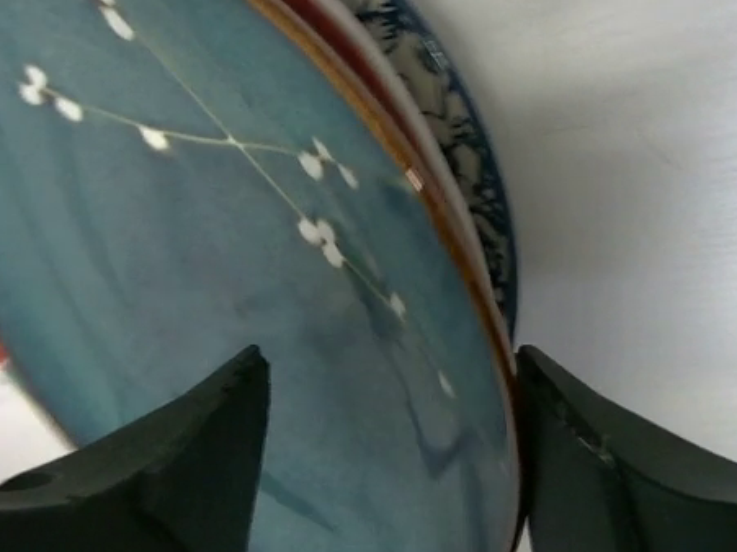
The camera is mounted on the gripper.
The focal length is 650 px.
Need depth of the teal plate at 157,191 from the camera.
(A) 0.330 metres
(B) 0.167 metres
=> B
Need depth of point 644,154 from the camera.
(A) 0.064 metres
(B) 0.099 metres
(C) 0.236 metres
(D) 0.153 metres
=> D
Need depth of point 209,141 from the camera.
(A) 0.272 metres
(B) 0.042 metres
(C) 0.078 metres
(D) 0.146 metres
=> D
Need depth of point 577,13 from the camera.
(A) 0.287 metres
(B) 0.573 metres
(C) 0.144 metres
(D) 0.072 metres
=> C
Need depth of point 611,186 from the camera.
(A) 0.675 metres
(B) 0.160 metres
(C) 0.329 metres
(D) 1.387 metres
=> B
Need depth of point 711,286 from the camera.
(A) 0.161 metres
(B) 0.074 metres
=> A
